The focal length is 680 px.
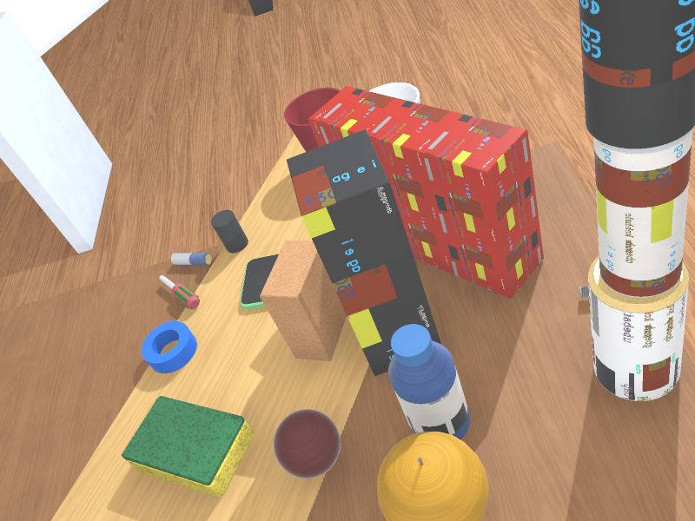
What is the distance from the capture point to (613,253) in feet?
1.463

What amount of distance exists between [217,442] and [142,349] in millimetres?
174

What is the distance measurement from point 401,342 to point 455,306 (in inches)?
6.81

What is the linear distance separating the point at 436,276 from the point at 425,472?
264 mm

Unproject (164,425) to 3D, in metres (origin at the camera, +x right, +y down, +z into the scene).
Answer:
(-0.169, 0.152, 0.629)

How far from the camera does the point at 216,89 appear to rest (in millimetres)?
2699

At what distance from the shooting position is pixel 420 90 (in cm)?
227.4

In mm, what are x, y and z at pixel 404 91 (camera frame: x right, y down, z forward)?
(69, -205, 825)

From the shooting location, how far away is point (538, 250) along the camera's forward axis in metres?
0.658

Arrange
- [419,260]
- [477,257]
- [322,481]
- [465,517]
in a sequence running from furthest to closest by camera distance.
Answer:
[419,260]
[477,257]
[322,481]
[465,517]

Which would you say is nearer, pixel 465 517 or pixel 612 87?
pixel 612 87

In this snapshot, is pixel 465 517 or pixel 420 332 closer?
pixel 465 517

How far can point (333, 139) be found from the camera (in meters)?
0.669

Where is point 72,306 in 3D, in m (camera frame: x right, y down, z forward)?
(-0.340, 0.056, 0.840)

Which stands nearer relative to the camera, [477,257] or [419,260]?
[477,257]

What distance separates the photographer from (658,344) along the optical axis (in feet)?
1.602

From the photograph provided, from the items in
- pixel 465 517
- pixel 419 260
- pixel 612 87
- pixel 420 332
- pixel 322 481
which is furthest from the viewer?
pixel 419 260

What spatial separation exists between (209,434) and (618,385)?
1.145 ft

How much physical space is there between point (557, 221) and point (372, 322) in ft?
0.814

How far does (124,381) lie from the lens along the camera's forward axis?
725mm

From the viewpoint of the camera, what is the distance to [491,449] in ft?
1.816

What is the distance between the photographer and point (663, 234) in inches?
16.51

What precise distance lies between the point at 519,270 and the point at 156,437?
371 mm
